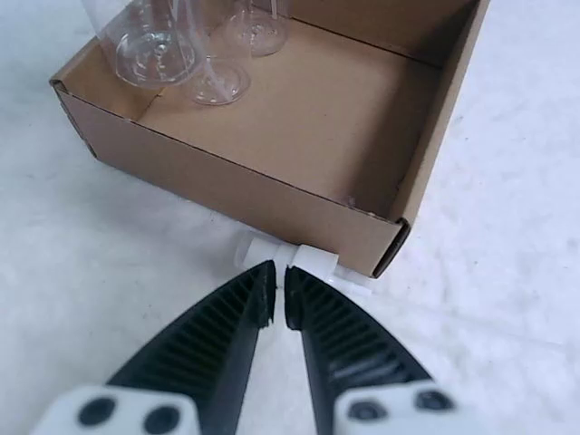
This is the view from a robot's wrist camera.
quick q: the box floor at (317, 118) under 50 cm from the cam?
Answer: Yes
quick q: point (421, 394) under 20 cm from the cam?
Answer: Yes
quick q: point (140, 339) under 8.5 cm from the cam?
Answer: No
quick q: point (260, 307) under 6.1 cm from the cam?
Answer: No
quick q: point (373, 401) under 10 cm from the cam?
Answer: Yes
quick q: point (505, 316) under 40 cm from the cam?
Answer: Yes
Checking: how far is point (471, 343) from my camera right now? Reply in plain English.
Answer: Maybe 20 cm.
